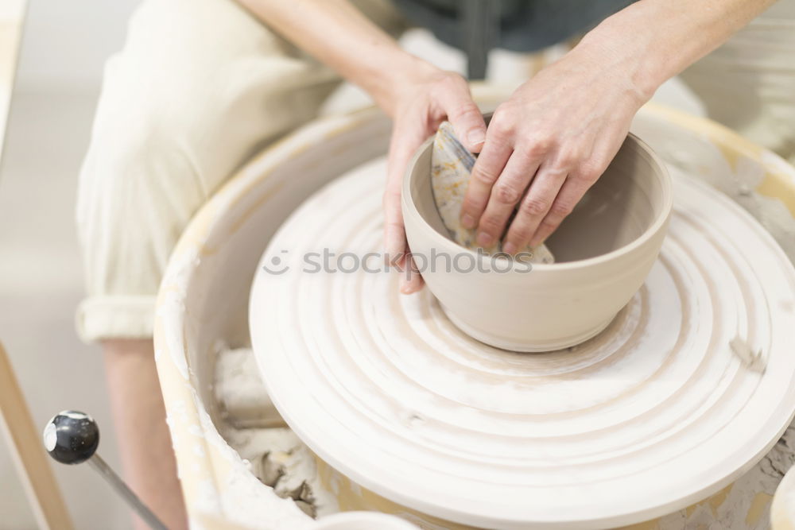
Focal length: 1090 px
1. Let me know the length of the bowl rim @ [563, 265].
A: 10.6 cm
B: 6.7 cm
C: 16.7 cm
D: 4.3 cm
C: 16.7 cm
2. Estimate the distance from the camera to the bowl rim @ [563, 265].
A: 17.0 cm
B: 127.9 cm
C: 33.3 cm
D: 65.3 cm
D: 65.3 cm
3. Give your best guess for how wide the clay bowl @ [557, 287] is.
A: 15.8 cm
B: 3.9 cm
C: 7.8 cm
A: 15.8 cm
